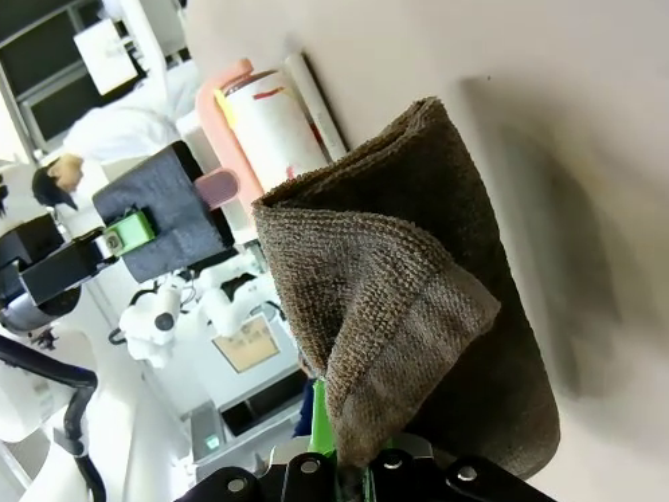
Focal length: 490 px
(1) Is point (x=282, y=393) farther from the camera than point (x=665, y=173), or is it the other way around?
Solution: Point (x=282, y=393).
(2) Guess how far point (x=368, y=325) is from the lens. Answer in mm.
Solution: About 111 millimeters.
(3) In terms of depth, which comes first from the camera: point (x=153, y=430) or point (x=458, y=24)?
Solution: Point (x=458, y=24).
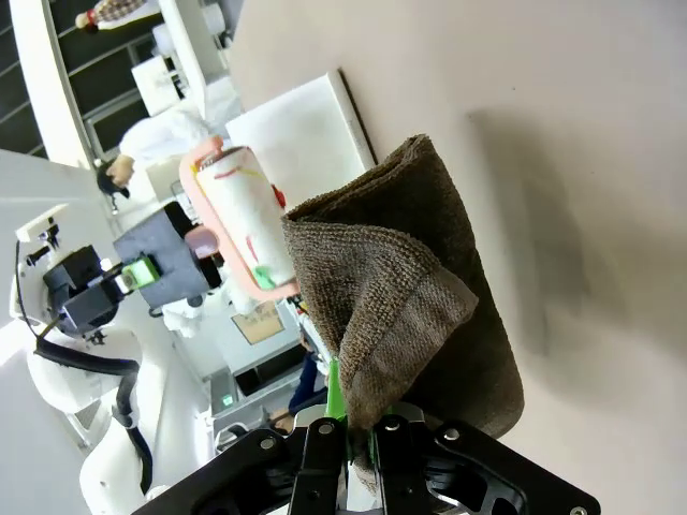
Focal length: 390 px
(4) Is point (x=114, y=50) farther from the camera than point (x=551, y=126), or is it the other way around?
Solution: Point (x=114, y=50).
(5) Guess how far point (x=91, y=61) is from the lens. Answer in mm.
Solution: About 4175 millimeters.
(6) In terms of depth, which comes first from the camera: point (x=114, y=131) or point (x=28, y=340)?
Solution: Point (x=28, y=340).
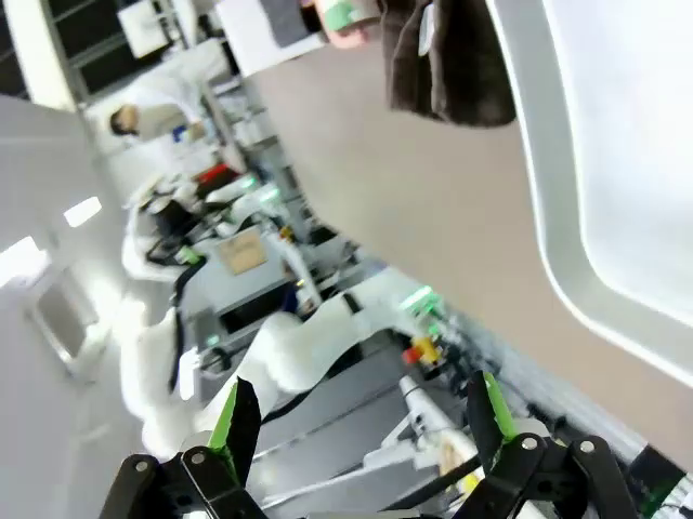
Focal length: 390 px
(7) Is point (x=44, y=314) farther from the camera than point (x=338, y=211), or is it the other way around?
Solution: Point (x=44, y=314).
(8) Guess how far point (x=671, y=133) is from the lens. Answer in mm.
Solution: About 126 millimeters.
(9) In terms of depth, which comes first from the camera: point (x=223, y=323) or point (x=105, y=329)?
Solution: Point (x=105, y=329).
